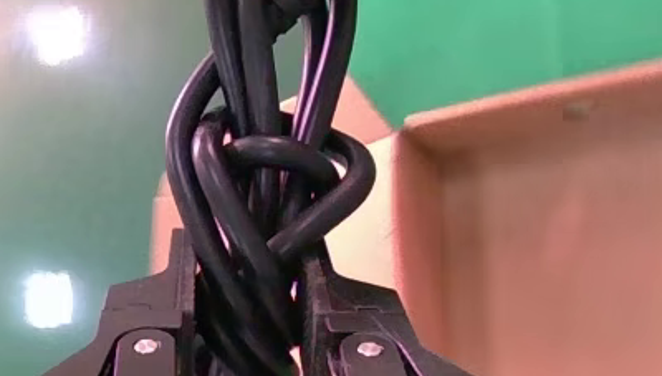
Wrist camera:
The camera is separated from the spot at pixel (272, 201) by 14.9 centimeters.
From where the picture was taken, the spot at pixel (148, 368) is about 10.6 centimeters away.
Looking through the camera, the spot at pixel (661, 337) is about 38.2 centimeters away.
The distance between the lens and the spot at pixel (247, 116) is 14.8 centimeters.
